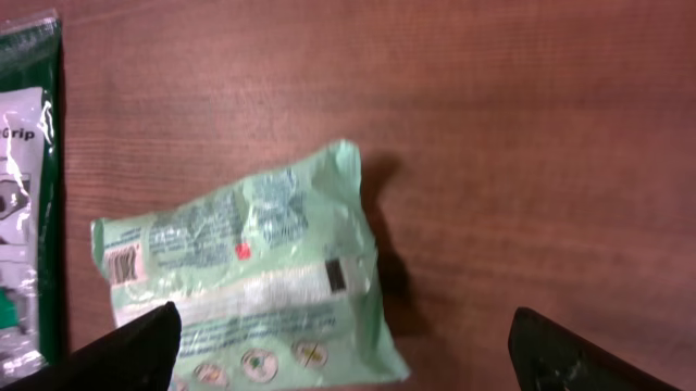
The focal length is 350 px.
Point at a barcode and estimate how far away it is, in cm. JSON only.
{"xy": [122, 256], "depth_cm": 14.0}
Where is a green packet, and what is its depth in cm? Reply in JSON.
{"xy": [257, 255], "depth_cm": 11.9}
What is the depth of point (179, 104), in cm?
16.6
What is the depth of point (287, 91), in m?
0.146
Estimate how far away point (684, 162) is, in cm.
10.1
